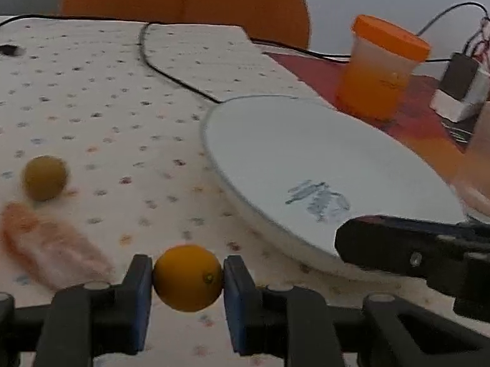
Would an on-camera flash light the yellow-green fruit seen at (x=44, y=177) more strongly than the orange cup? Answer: yes
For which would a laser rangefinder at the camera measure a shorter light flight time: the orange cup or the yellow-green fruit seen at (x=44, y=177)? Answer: the yellow-green fruit
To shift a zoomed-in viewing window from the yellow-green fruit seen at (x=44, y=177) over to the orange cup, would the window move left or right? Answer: right
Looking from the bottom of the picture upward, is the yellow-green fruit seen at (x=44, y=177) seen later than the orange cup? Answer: no
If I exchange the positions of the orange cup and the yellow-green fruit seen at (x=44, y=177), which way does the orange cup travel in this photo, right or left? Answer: left
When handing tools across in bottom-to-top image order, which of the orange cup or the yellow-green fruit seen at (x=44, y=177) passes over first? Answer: the yellow-green fruit
